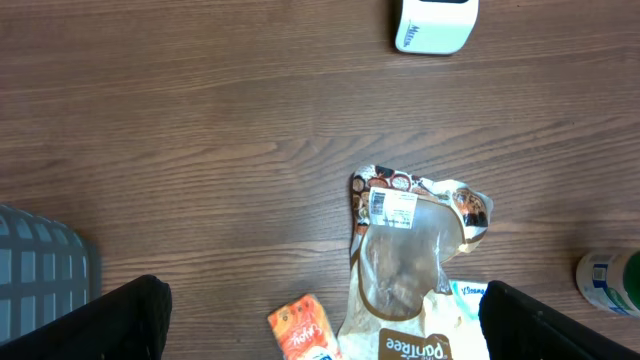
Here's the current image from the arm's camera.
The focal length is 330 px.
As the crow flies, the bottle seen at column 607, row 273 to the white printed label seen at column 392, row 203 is 22.6 centimeters.
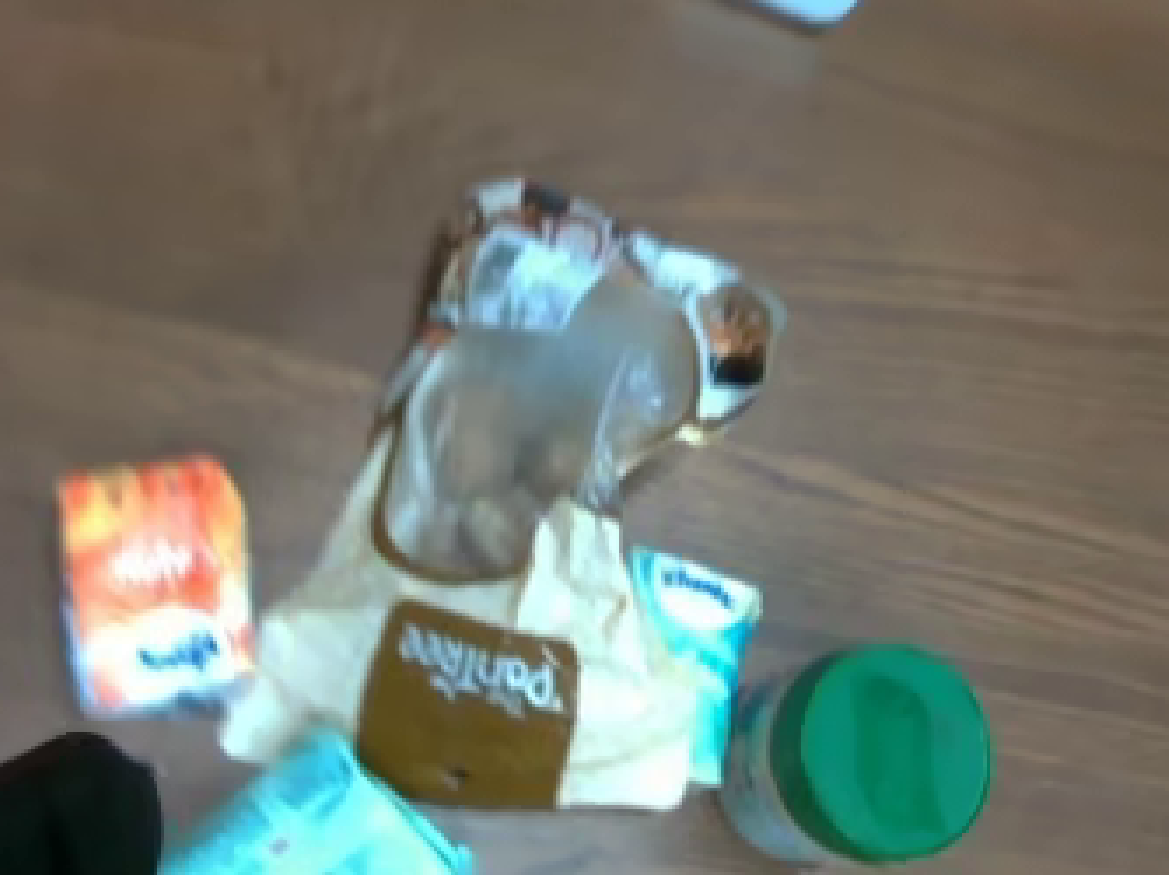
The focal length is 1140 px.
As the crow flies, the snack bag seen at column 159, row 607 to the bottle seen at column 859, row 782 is 22.3 centimeters.
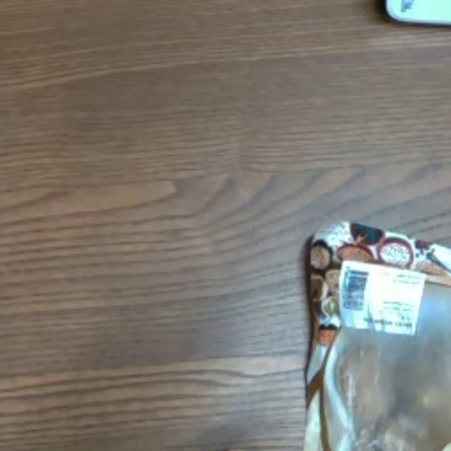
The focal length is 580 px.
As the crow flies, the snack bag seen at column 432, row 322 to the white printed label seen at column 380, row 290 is 3.3 centimeters.
